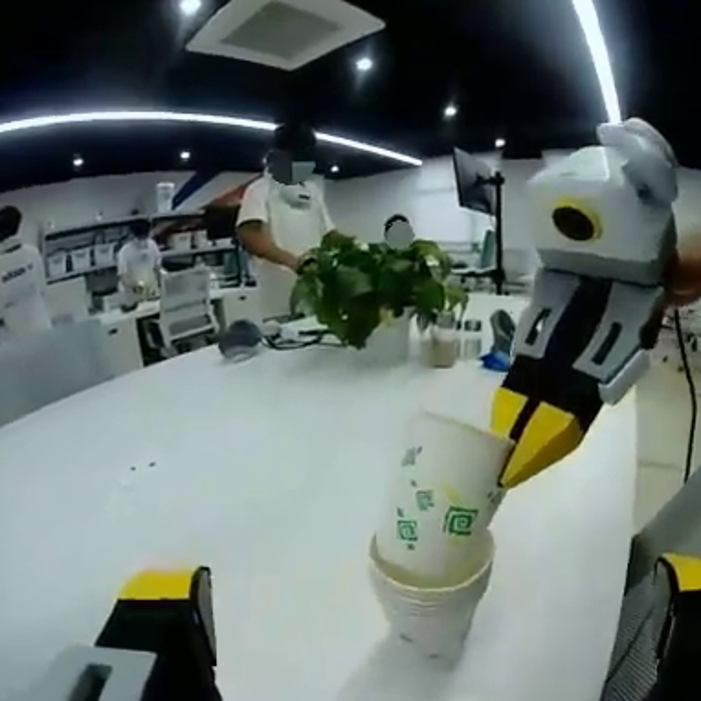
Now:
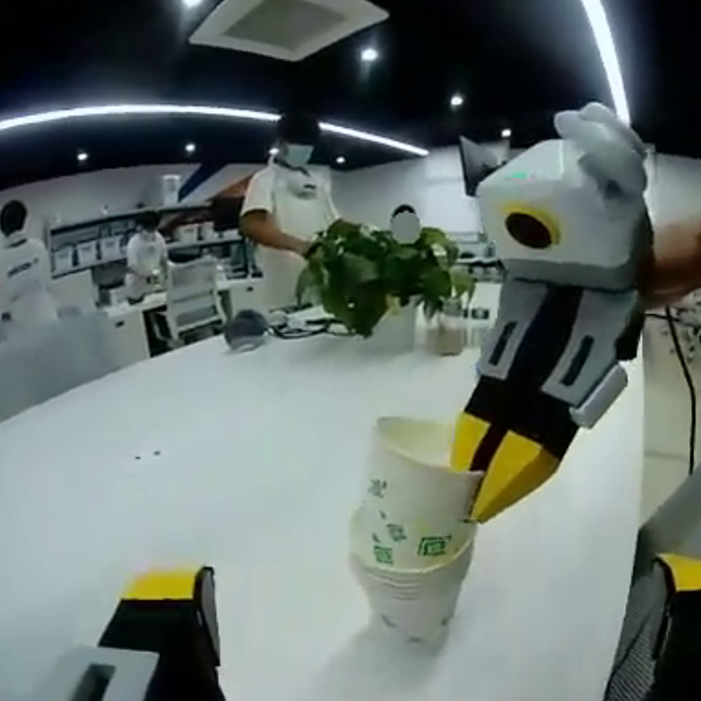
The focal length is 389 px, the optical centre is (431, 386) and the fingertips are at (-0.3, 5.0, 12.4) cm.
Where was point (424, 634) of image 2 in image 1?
[443, 649]
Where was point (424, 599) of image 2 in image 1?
[444, 615]
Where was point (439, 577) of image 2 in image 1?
[459, 595]
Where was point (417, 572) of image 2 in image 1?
[438, 591]
